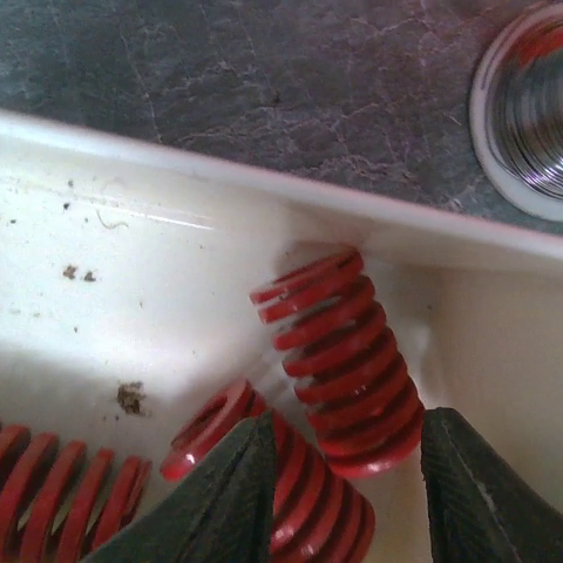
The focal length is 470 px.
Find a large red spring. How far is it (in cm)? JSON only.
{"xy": [345, 363], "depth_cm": 11.0}
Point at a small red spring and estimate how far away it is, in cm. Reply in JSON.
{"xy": [14, 472], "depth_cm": 10.5}
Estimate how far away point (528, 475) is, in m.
0.089
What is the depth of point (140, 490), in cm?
11.6
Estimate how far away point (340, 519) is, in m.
0.116
